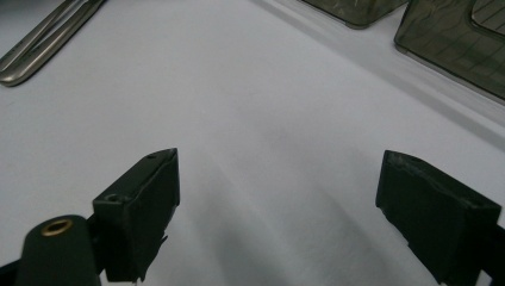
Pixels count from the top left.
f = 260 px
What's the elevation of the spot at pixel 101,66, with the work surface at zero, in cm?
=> 0.0 cm
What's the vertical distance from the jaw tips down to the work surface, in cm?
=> 1.9 cm
